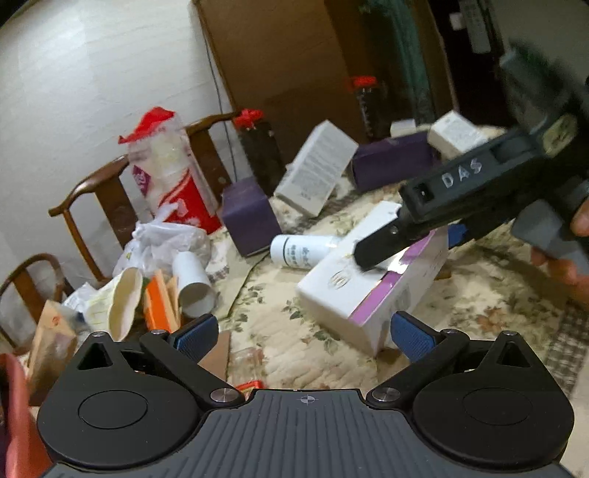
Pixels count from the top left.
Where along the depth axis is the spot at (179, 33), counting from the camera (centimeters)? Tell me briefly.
It's roughly 103.0 centimeters from the lens.
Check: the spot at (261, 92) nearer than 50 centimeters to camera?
No
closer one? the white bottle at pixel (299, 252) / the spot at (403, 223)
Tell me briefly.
The closer one is the spot at (403, 223).
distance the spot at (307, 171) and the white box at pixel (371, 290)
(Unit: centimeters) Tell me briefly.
Just about 22.8 centimeters.
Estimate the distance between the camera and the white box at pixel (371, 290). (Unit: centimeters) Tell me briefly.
Its depth is about 16.5 centimeters.
